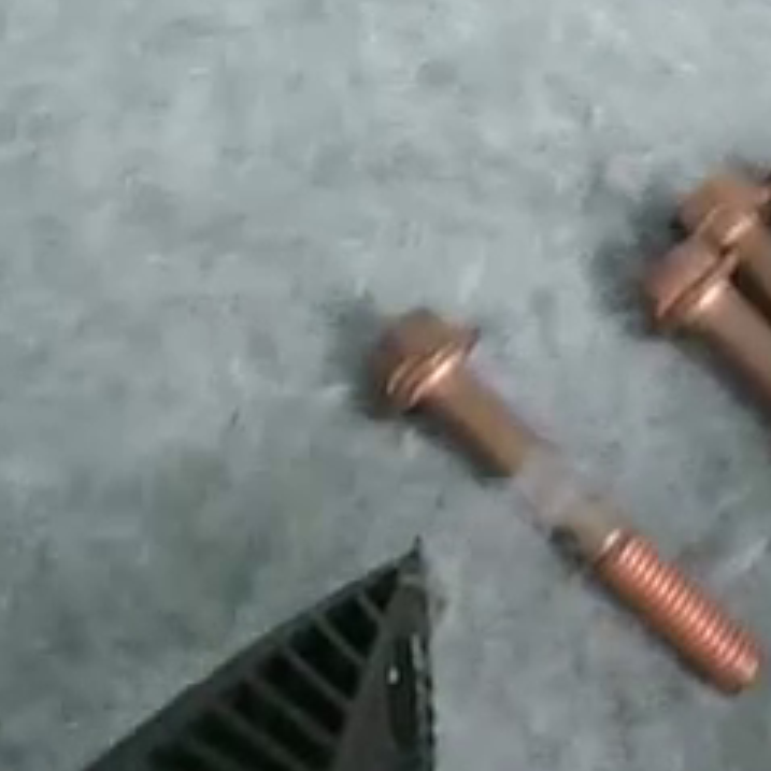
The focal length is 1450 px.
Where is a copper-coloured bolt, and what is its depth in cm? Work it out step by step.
Location: (417, 366)
Edge pixels: (389, 332), (760, 652)
Apparent size = √((760 - 389)² + (652 - 332)²) = 490 px
True size ≈ 7.4 cm
Distance from the camera = focal length × true size / apparent size = 1450 × 7.4 / 490 = 21.9 cm
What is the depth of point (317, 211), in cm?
24.6
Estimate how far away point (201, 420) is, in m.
0.21
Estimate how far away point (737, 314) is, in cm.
24.7
